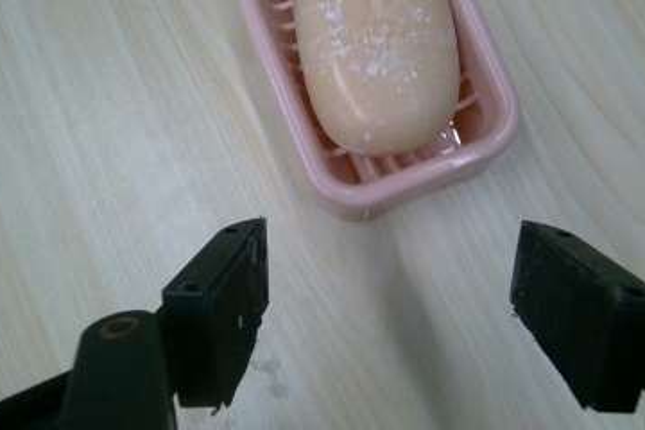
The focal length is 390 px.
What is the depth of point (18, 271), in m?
0.17
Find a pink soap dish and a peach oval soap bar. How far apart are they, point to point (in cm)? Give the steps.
Pink soap dish: pixel (362, 183), depth ≈ 14.7 cm
Peach oval soap bar: pixel (377, 49), depth ≈ 13.5 cm
Difference in the image plane ≈ 4.6 cm
Depth difference = 14.7 - 13.5 = 1.2 cm
Distance = √(difference in the image plane² + depth difference²) = √(4.6² + 1.2²) = 4.8 cm
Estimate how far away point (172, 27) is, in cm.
18.4
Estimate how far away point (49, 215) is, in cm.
17.4
